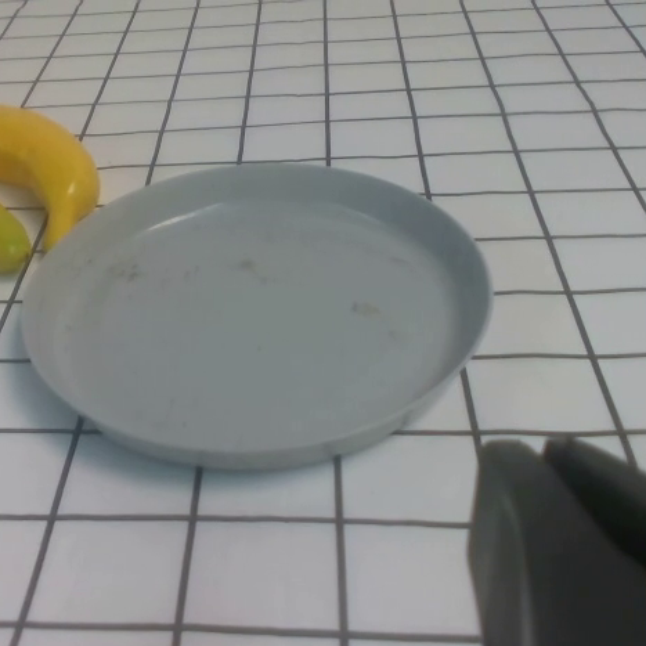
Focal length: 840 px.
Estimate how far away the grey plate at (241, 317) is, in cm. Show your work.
Physical size ≈ 18.4 cm
Edges: (22, 316), (488, 316)
Apparent size = 488 - 22 = 466 px
Distance = focal length * physical size / apparent size = 840 * 18.4 / 466 = 33.2 cm
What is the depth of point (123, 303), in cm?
36.9
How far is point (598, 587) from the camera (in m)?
0.074
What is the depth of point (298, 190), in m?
0.410
